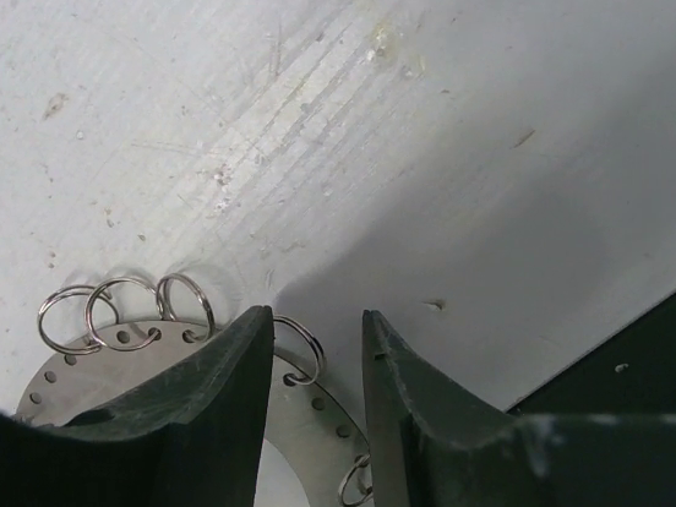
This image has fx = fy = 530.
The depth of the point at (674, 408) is fifteen centimetres.
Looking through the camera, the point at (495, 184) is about fourteen centimetres away.
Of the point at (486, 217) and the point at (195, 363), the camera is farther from the point at (486, 217).
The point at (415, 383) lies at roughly nine centimetres from the camera.
